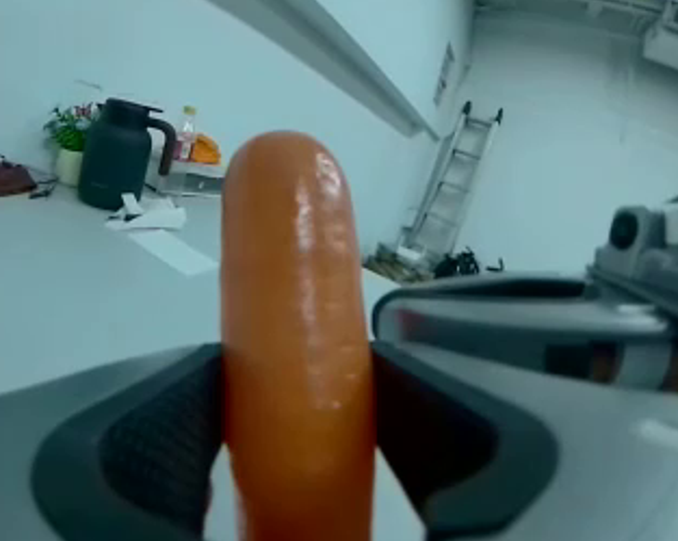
the point at (453, 334) distance from viewpoint	12 centimetres.
farther from viewpoint the point at (362, 150) vs the point at (161, 317)	The point at (362, 150).
the sausage depth	8 centimetres.
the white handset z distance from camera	Not in frame.
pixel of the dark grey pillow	Can't see any dark grey pillow.
